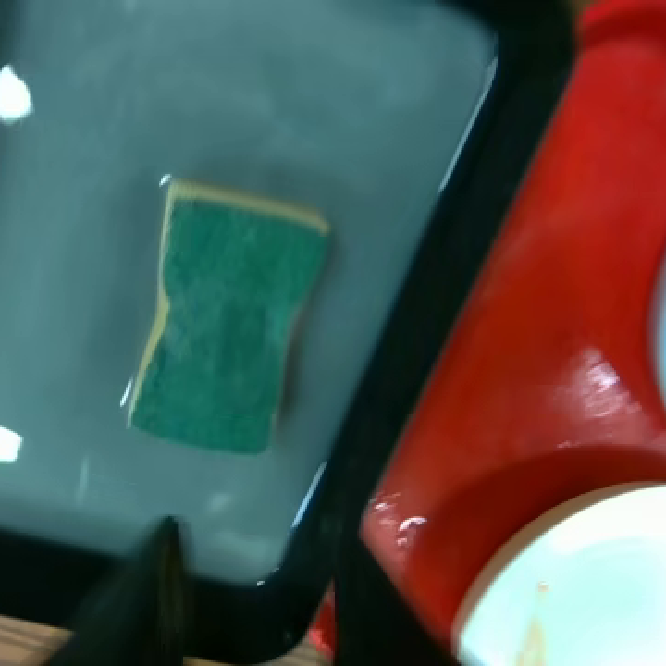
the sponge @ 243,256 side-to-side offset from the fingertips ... left by 5 millimeters
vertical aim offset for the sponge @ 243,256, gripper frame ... up by 7 millimeters
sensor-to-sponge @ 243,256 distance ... 200 millimeters
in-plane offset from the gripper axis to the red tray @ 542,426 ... right by 125 millimeters, down by 79 millimeters
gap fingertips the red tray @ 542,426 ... 209 millimeters
